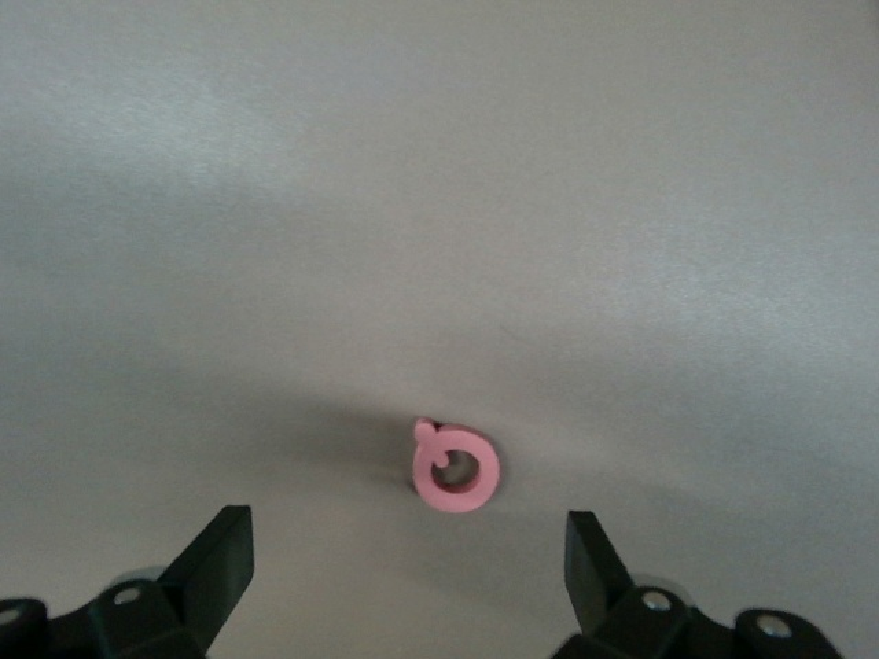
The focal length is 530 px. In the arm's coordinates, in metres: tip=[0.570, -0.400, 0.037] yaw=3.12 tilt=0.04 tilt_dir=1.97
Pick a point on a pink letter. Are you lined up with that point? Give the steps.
Pink letter: at (453, 467)
Spot straight below the gripper: (414, 490)
Offset right in the image: about 0.015 m
Offset up in the image: about 0.007 m
Image right, in the arm's axes = (cos(yaw), sin(yaw)) = (cos(3.12), sin(3.12)) = (-1.000, 0.022)
Image up, in the arm's axes = (-sin(yaw), cos(yaw)) = (-0.022, -1.000)
Move = offset right * image right + offset up * image up = 0.015 * (-1.000, 0.022) + 0.007 * (-0.022, -1.000) = (-0.015, -0.007) m
Target = tip + move = (0.570, -0.400) + (-0.015, -0.007) = (0.555, -0.407) m
Length of the move = sqrt((-0.015)^2 + (-0.007)^2) = 0.017 m
Lined up (within 0.02 m)? 0.017 < 0.02, so yes
